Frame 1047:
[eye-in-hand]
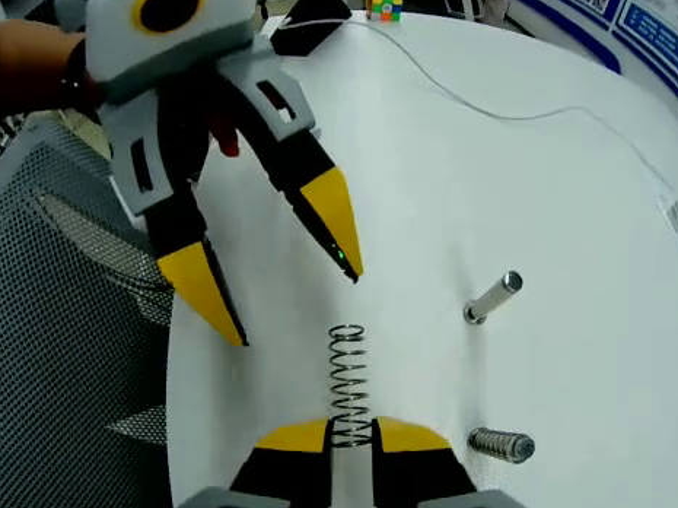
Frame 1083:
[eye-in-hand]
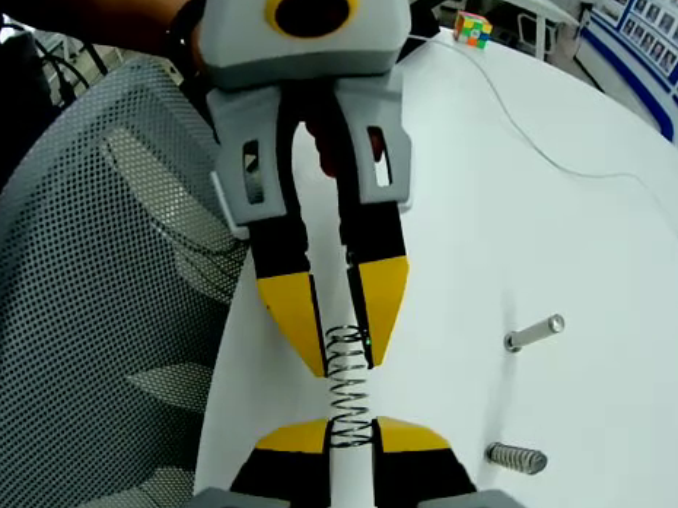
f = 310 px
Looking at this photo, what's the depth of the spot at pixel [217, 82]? 10.3 cm
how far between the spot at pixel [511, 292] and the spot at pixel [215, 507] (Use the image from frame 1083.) 24.2 cm
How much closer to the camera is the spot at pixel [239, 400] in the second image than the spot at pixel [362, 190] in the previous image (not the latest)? 6.0 cm
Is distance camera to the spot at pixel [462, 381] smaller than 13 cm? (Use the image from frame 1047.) no
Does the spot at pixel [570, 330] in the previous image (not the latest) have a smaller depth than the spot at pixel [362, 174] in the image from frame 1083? no
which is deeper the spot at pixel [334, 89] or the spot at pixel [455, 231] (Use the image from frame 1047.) the spot at pixel [334, 89]
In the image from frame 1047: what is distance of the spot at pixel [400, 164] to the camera 25.5 cm
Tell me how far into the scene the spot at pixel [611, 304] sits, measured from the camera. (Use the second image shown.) 21.5 cm
